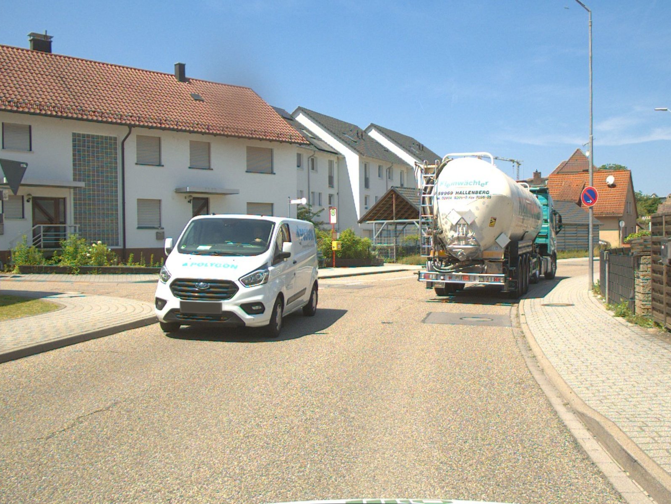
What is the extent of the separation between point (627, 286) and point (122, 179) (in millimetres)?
23354

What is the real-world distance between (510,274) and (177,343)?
11528 millimetres

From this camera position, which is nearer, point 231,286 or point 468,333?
point 231,286

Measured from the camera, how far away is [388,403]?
662cm

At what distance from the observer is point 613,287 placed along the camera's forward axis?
15173 millimetres

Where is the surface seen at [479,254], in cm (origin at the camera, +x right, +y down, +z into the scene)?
(384, 6, 1795)

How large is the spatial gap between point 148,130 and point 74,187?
4.87 meters

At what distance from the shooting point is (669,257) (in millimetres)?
10554

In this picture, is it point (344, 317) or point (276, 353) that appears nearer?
point (276, 353)

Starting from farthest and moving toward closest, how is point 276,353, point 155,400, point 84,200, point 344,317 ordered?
point 84,200, point 344,317, point 276,353, point 155,400

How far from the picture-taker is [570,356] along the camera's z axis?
9.16 metres

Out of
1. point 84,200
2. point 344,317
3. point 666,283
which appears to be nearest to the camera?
point 666,283

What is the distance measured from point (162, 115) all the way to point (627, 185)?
61.5m

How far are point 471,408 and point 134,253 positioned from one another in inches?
1049

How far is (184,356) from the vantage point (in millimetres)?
9013

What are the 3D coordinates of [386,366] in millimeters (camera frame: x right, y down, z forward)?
(642, 1385, 8570)

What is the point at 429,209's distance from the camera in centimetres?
1787

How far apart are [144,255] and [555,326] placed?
22937 mm

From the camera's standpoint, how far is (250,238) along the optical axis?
12821 millimetres

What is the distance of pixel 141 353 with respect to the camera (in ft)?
30.3

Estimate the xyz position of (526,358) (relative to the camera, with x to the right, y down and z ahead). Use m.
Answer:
(2.66, 1.40, 9.31)

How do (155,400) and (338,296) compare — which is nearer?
(155,400)

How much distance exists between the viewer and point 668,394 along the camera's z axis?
6535 mm
